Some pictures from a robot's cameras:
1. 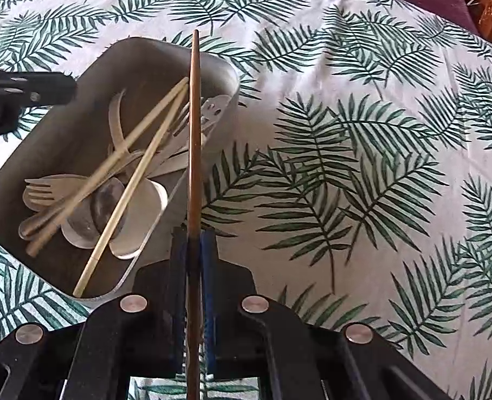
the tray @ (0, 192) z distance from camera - 18.7 cm.
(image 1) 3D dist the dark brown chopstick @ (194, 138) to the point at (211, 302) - 8.2 cm.
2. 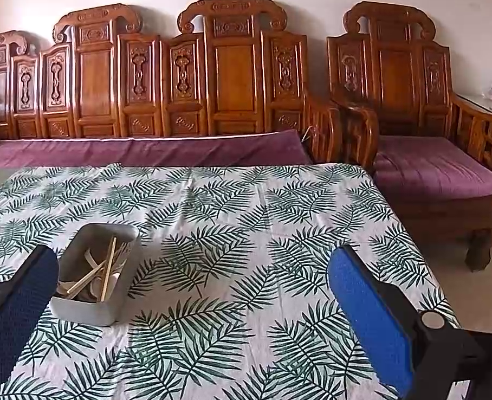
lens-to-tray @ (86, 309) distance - 42.8 cm.
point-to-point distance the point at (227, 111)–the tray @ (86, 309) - 124.8 cm.
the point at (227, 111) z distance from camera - 152.6 cm.
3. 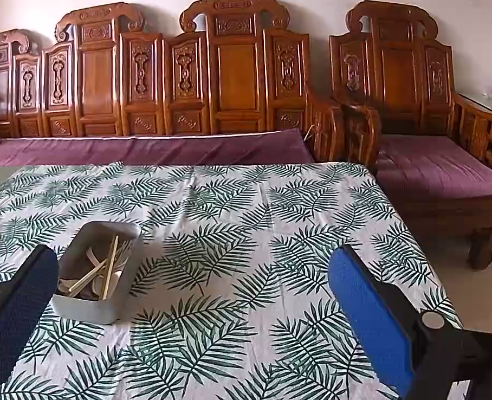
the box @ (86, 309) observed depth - 43.2 cm.
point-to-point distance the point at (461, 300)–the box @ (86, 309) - 131.3 cm.
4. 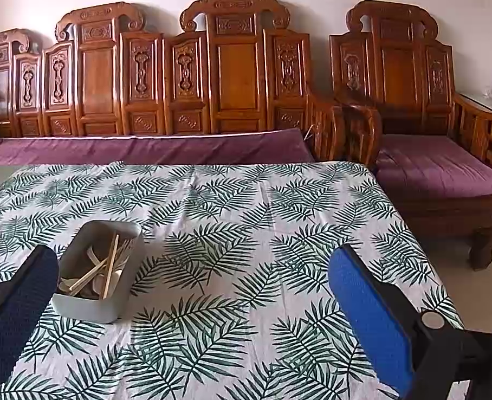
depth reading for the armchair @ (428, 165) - 114.1 cm.
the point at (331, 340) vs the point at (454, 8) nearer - The point at (331, 340).
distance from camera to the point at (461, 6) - 132.6 cm.
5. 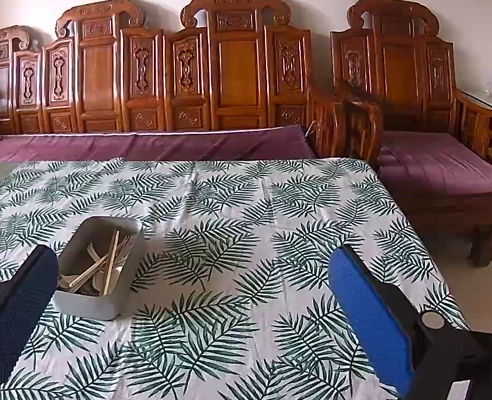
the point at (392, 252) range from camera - 59.6 cm.
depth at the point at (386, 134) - 143.9 cm.
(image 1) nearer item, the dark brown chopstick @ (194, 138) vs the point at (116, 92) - The dark brown chopstick @ (194, 138).
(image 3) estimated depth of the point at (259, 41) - 142.7 cm.
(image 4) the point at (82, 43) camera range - 143.1 cm.
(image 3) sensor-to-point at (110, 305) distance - 44.2 cm.
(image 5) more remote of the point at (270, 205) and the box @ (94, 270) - The point at (270, 205).
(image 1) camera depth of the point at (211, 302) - 8.5 cm.
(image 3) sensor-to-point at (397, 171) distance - 109.3 cm.
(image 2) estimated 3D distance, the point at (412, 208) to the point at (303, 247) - 62.2 cm.
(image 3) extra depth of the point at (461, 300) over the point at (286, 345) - 65.9 cm.
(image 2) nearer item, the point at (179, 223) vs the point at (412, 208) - The point at (179, 223).
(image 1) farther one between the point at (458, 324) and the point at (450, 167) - The point at (450, 167).
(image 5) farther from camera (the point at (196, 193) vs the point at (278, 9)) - The point at (278, 9).
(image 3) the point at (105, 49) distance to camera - 144.0 cm.
